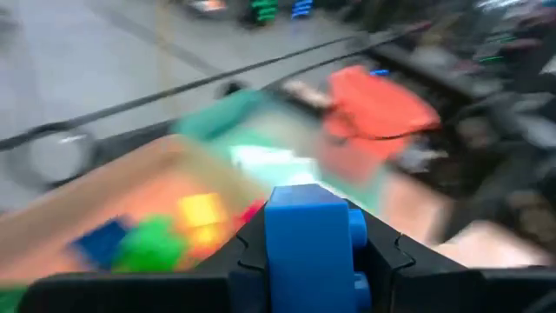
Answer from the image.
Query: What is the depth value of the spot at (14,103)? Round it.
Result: 152 cm
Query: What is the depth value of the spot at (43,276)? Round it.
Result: 22 cm
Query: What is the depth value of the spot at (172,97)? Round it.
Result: 211 cm
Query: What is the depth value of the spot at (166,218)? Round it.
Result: 22 cm
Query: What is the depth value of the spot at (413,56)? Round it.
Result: 89 cm
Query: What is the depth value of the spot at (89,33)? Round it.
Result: 247 cm
